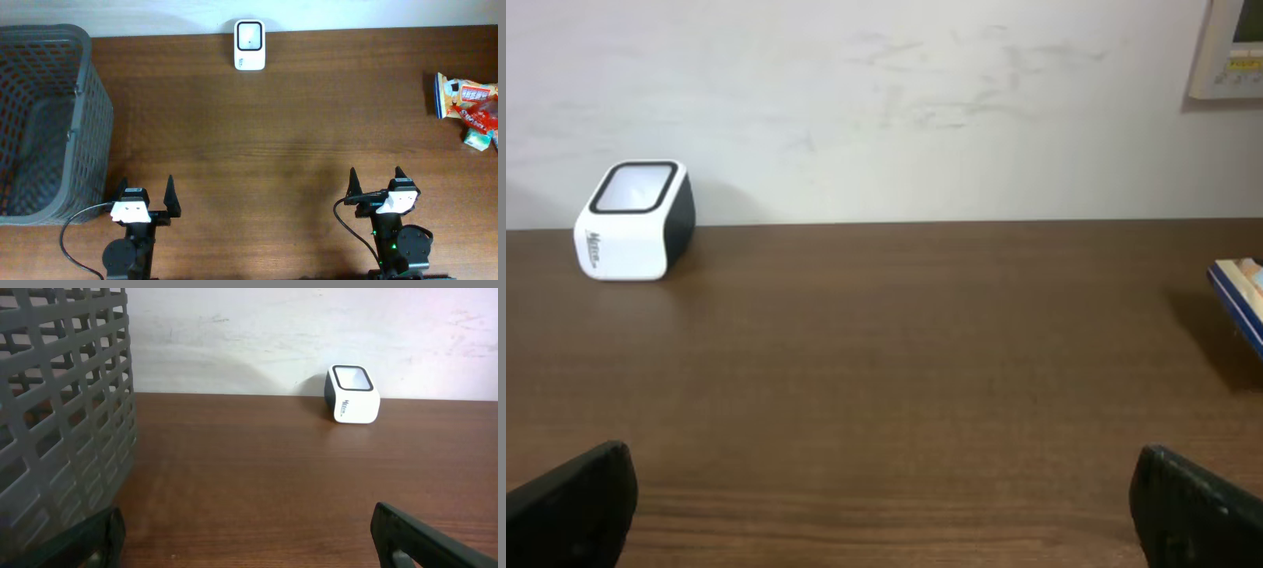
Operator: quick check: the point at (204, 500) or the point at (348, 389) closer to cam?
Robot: the point at (204, 500)
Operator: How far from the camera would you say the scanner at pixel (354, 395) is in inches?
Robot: around 19.4 in
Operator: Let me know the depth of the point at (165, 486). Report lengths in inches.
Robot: around 13.4 in
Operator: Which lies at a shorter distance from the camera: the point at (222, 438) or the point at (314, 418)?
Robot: the point at (222, 438)
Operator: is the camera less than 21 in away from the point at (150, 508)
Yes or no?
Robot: yes
